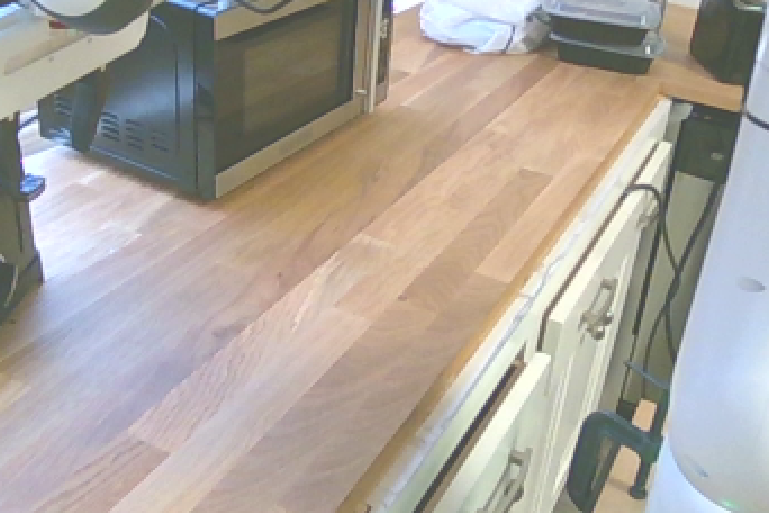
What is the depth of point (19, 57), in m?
0.660
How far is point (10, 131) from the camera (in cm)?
69.8
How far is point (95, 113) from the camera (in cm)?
79.9
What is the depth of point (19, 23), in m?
0.644
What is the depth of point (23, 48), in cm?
66.0
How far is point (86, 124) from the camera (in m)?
0.801
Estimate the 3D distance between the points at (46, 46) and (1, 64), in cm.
4.8
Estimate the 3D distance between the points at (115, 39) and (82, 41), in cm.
4.5
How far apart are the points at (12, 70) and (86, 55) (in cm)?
8.3
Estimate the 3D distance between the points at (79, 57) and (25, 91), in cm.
6.0
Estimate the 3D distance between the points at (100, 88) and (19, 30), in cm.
14.7
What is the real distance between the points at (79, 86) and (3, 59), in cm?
14.1
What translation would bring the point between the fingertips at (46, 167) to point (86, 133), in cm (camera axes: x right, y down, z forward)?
2.8, -3.1, 2.0
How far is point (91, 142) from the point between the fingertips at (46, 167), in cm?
4.7
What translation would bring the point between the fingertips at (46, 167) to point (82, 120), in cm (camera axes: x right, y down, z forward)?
2.6, -4.3, 1.4
